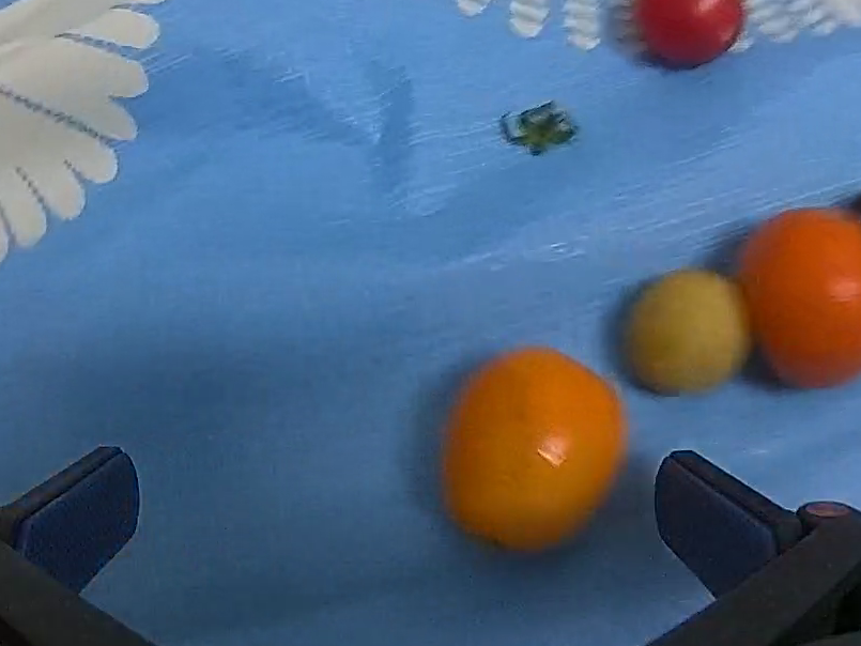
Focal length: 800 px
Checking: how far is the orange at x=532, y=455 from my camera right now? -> 144mm
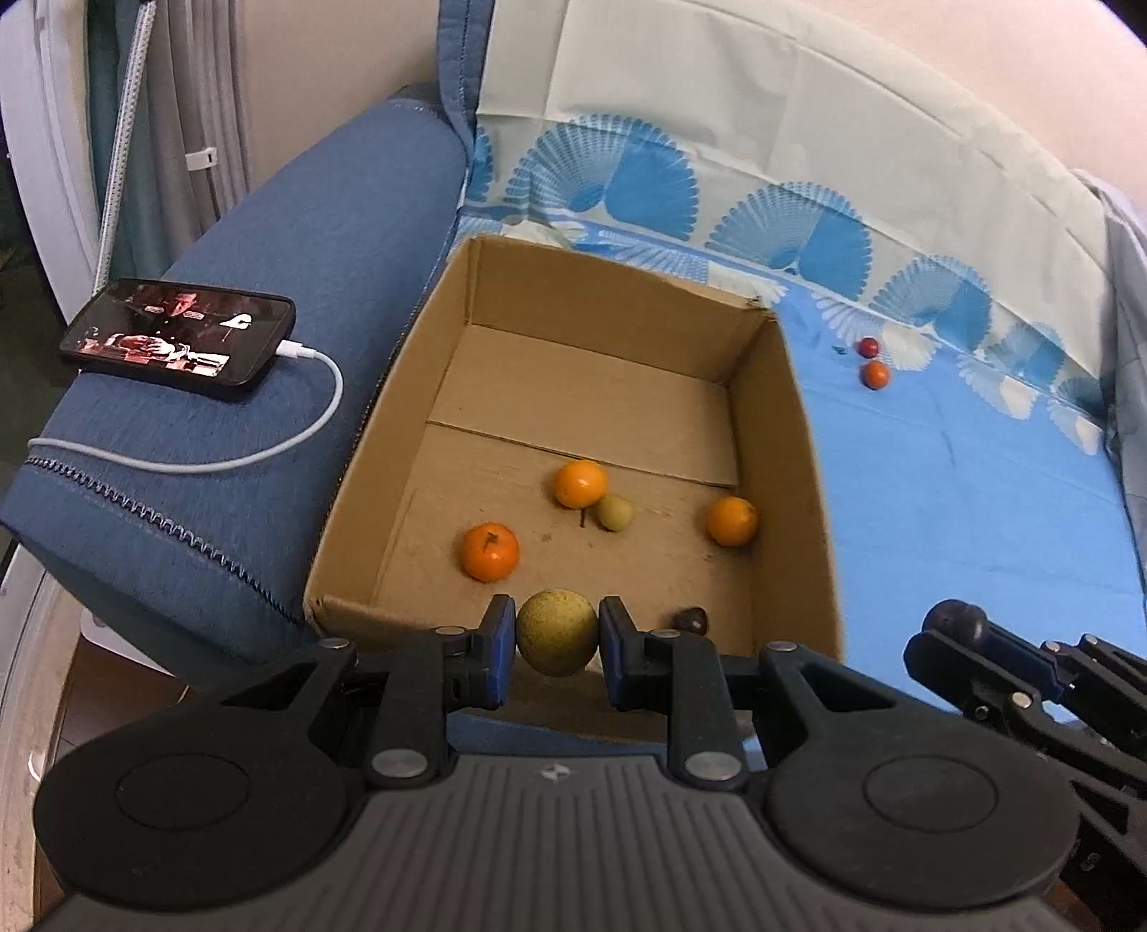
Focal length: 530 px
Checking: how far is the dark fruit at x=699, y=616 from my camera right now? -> 345mm
